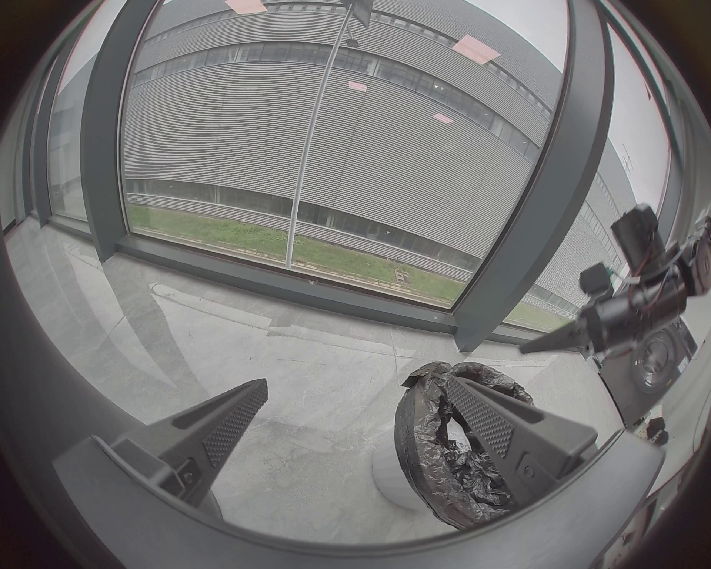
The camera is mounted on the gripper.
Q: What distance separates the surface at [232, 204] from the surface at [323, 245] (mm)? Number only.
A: 309
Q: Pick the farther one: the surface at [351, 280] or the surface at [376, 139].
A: surface at [351, 280]
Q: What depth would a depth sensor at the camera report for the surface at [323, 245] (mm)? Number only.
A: 570
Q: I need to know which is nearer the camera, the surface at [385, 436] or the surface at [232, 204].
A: surface at [385, 436]
